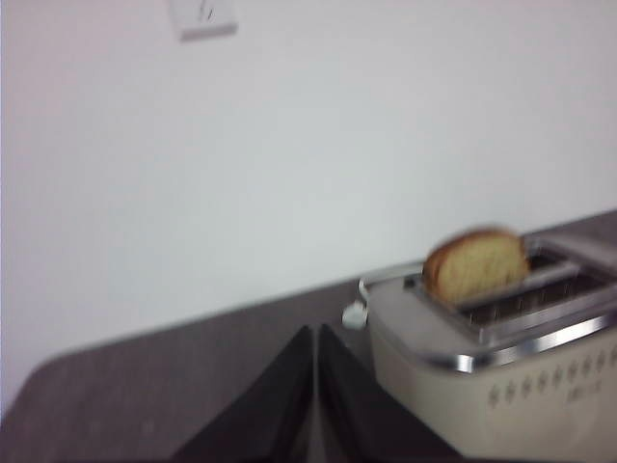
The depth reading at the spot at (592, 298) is 14.1 in.
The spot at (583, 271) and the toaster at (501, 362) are 6.2 in apart.
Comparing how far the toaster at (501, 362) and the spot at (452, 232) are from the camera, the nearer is the toaster at (501, 362).
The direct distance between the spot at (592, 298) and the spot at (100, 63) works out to 27.3 in.
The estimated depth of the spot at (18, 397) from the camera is 26.0 in.
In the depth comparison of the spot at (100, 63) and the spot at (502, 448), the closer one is the spot at (502, 448).
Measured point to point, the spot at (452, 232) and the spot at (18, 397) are 32.0 in apart.
